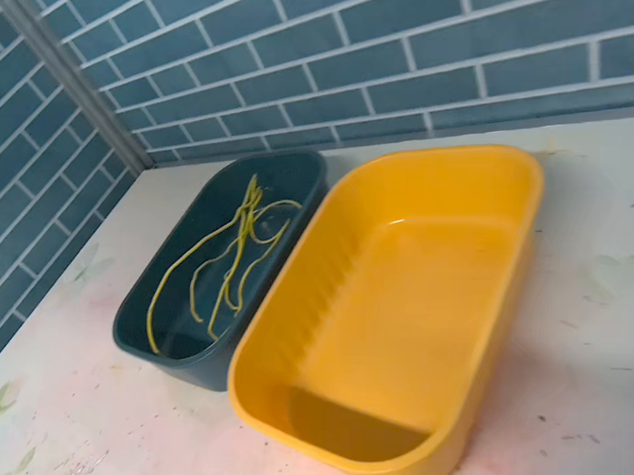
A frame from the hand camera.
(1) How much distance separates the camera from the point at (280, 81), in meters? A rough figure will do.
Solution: About 0.61m.
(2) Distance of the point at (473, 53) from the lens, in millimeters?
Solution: Around 480mm.
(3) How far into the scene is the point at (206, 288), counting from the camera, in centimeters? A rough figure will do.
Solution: Somewhere near 50cm.
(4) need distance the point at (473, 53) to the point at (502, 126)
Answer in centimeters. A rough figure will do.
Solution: They're about 7cm apart.
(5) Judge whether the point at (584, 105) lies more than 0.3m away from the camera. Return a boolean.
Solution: True
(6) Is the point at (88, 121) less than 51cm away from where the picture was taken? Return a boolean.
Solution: False
